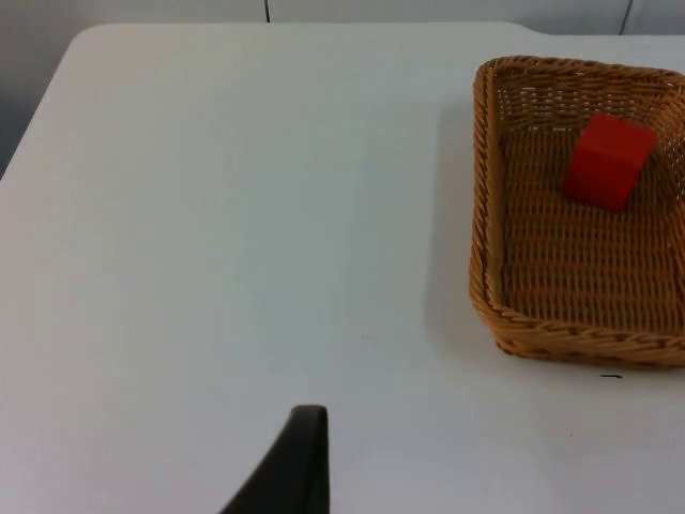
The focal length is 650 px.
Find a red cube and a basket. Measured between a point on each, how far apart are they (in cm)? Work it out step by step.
Red cube: pixel (608, 161), depth ~ 49.0 cm
Basket: pixel (482, 213), depth ~ 45.6 cm
Difference across the image ~ 10.8 cm
Depth difference = 49.0 - 45.6 = 3.4 cm
Distance = sqrt(difference across the image**2 + depth difference**2) = sqrt(10.8**2 + 3.4**2) = 11.3 cm
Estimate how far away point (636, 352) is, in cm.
39.4
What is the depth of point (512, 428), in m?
0.419
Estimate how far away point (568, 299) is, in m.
0.471
